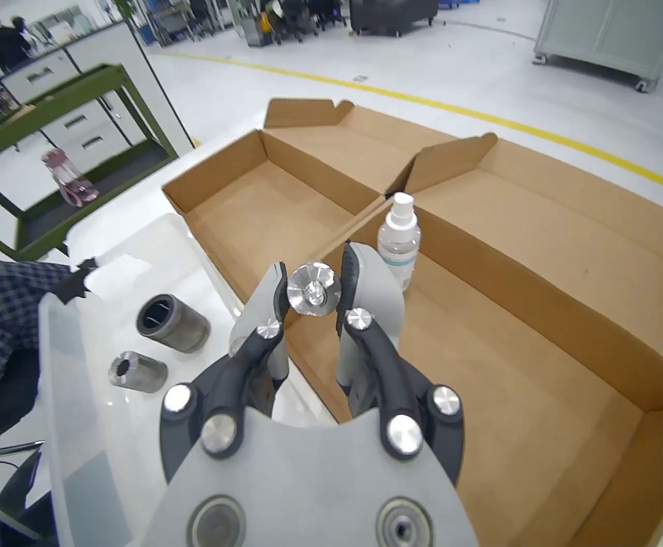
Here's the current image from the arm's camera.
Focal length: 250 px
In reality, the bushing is 38 mm wide.
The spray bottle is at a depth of 224 mm.
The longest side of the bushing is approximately 62 mm.
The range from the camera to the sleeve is 267 mm.
